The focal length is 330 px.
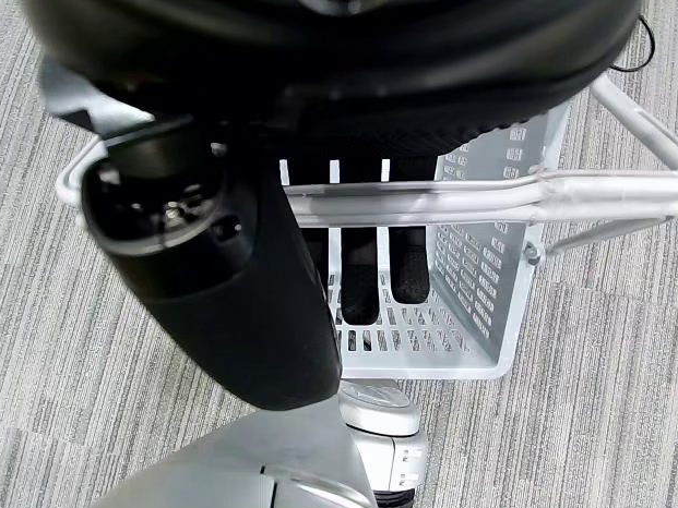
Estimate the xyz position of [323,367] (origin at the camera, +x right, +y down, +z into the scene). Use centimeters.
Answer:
(-0.4, 3.1, 8.8)

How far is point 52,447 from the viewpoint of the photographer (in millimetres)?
635

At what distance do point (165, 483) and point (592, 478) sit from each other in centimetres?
78.9

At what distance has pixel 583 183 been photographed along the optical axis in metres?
0.12

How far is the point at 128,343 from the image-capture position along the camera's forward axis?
0.66 meters

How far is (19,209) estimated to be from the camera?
701mm

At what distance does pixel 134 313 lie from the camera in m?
0.66

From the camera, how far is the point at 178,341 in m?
0.07

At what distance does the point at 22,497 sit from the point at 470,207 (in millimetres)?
989

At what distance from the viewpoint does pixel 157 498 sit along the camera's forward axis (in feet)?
0.41

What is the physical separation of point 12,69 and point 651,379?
150.8cm

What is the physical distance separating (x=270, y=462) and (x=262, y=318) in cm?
13.8

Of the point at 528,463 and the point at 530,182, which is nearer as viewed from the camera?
the point at 530,182

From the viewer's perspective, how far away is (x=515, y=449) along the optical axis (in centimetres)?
61.1

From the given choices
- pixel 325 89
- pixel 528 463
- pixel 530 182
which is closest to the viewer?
pixel 325 89

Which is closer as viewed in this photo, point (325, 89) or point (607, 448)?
point (325, 89)

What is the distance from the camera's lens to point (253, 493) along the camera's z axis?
14.3 centimetres

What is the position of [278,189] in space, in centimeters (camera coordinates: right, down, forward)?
(-1.2, -1.3, 6.6)

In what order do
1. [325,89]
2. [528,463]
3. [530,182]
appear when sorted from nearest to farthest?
[325,89]
[530,182]
[528,463]

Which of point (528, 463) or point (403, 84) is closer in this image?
point (403, 84)

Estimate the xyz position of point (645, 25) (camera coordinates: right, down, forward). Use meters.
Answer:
(0.670, -0.500, 0.724)

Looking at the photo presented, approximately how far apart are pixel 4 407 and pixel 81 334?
0.716ft

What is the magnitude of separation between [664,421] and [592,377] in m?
0.16
